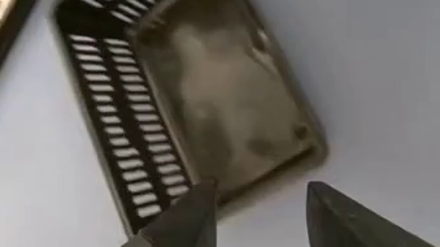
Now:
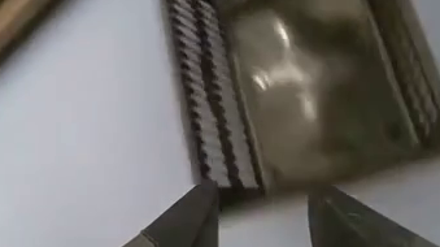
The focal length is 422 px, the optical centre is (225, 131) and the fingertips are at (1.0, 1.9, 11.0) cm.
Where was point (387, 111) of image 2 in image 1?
[287, 113]
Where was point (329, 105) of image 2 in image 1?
[241, 114]
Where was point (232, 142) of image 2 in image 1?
[160, 168]
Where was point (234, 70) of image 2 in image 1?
[153, 96]
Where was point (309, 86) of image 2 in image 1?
[219, 97]
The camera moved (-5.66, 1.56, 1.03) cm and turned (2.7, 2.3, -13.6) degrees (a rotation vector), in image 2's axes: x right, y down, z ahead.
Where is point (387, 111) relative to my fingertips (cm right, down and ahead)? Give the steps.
Match in image 1: (287, 113)
Lens distortion: small
Corrected for the turn = (287, 113) rotated by (-2.7, -2.3, 13.6) degrees = (270, 146)
Shift in x = 270 - 387 = -117 px
Pixels from centre = 270 - 225 = 45 px
Depth = (focal length * move right - pixels from centre * move ahead) / shift = (422 * (-5.66) - 45 * 1.03) / (-117) = (-2388.52 - 46.35) / (-117) = -2434.87 / (-117) = 20.8 cm
Right of the camera = (x - centre x) * depth / focal length = (387 - 225) * 20.8 / 422 = 8.0 cm
Down from the camera = (y - centre y) * depth / focal length = (111 - 131) * 20.8 / 422 = -1.0 cm
From the fingertips = (right, down, depth) - fingertips = (8.0, -1.0, 20.8) - (1.0, 1.9, 11.0) = (7.0, -2.9, 9.8) cm
Is that point where the fingertips would close? no
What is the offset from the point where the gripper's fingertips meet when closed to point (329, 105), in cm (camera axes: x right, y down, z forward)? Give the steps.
Match in image 1: (241, 114)
Lens distortion: small
Corrected for the turn = (241, 114) rotated by (-2.7, -2.3, 13.6) degrees = (225, 136)
Shift in x = 225 - 329 = -104 px
Pixels from centre = 225 - 225 = 0 px
Depth = (focal length * move right - pixels from centre * move ahead) / shift = (422 * (-5.66) - 0 * 1.03) / (-104) = (-2388.52 - 0) / (-104) = -2388.52 / (-104) = 23.0 cm
Right of the camera = (x - centre x) * depth / focal length = (329 - 225) * 23.0 / 422 = 5.7 cm
Down from the camera = (y - centre y) * depth / focal length = (105 - 131) * 23.0 / 422 = -1.4 cm
From the fingertips = (right, down, depth) - fingertips = (5.7, -1.4, 23.0) - (1.0, 1.9, 11.0) = (4.7, -3.3, 12.0) cm
Is that point where the fingertips would close? no
